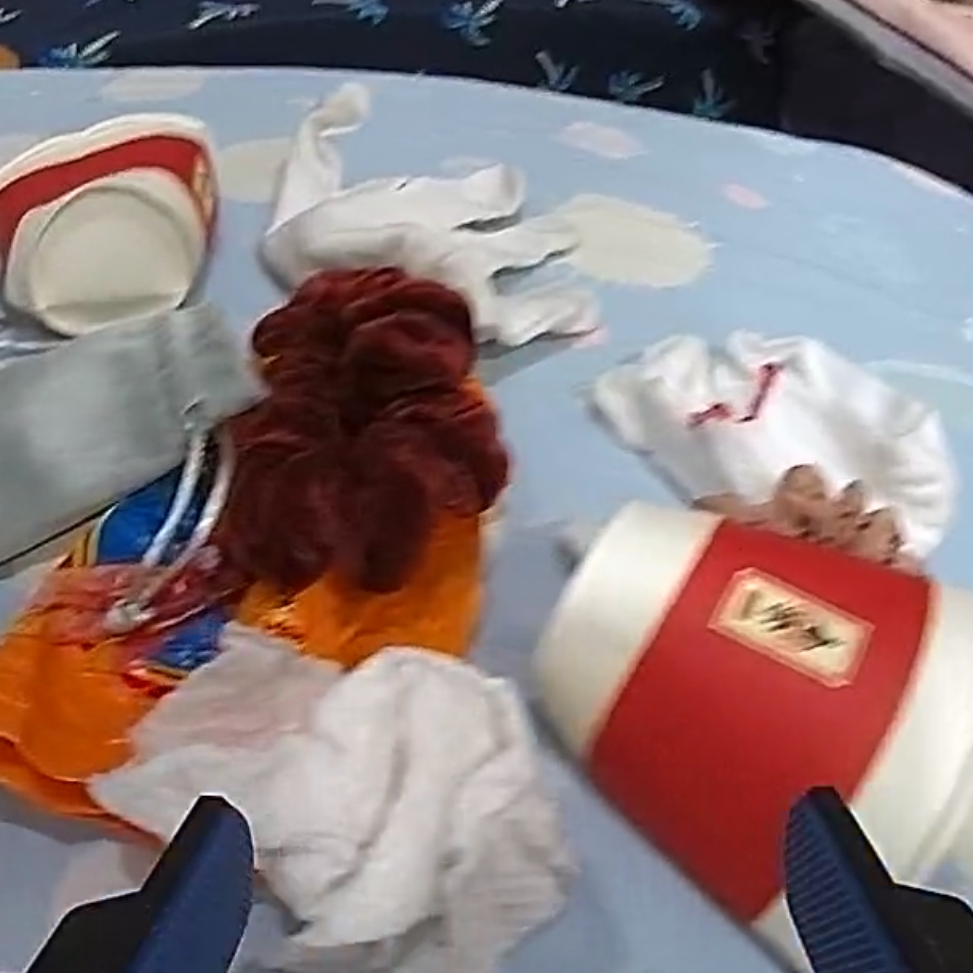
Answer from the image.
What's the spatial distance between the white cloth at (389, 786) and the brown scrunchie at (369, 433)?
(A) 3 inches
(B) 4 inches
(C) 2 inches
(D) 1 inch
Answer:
(A) 3 inches
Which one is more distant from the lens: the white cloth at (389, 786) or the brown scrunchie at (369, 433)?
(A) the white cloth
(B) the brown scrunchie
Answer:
(B) the brown scrunchie
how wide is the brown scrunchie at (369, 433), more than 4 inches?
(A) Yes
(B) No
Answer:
(B) No
